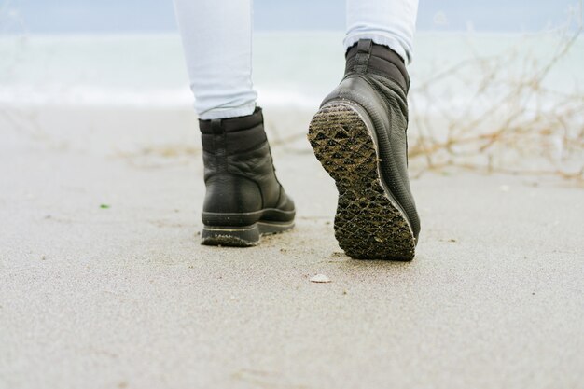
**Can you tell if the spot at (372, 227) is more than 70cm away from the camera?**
Yes.

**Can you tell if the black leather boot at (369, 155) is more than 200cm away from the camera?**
No.

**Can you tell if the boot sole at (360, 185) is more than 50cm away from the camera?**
Yes.

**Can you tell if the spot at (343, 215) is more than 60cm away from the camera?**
Yes.

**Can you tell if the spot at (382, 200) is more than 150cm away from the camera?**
No.

